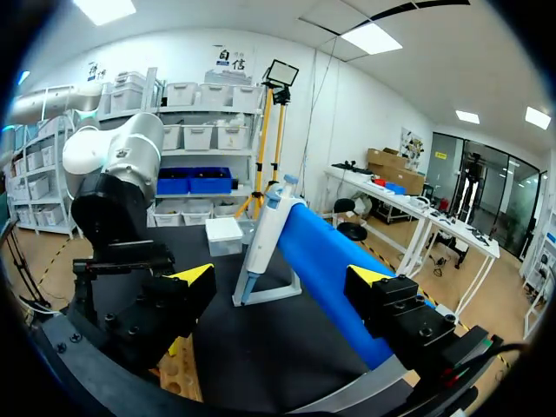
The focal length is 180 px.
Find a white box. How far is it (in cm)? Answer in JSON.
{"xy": [224, 234], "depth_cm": 51.8}
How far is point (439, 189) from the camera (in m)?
3.82
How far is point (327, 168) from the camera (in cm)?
240.3
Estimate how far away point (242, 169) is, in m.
2.31
